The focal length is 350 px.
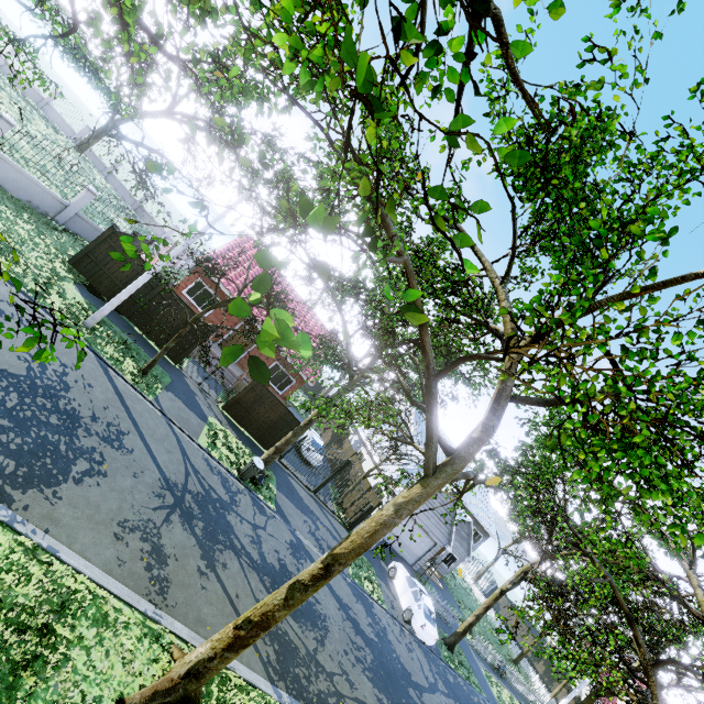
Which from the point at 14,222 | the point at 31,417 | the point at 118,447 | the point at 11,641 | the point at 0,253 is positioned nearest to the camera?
the point at 11,641

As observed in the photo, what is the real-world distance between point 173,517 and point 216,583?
6.97 feet

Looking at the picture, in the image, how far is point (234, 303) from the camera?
143 centimetres

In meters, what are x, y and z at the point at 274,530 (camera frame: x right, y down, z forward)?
(-3.10, 7.14, 14.06)

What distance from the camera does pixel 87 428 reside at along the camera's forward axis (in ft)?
31.3

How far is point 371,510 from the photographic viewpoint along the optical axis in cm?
2109

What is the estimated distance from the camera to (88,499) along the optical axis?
8.02 m

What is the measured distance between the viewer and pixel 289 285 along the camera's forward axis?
2748 cm

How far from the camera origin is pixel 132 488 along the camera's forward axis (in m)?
9.36

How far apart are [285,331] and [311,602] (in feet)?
47.9

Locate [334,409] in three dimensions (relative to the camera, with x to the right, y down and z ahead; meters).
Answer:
(-0.50, 1.68, 10.25)

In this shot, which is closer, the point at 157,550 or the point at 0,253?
the point at 157,550

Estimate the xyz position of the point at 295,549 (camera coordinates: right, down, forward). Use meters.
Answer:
(-2.32, 8.08, 14.41)

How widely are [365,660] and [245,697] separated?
6.90 m

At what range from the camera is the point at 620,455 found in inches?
173

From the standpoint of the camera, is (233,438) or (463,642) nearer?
(233,438)

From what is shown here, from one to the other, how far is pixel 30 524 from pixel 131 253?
6689mm

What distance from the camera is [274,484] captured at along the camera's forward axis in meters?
17.0

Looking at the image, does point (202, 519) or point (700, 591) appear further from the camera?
point (700, 591)

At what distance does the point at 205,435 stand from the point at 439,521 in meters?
18.0

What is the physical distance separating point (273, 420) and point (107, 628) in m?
12.3

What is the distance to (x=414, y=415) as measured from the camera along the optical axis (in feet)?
113

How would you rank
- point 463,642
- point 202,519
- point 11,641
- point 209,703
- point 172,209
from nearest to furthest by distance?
point 11,641, point 209,703, point 202,519, point 463,642, point 172,209
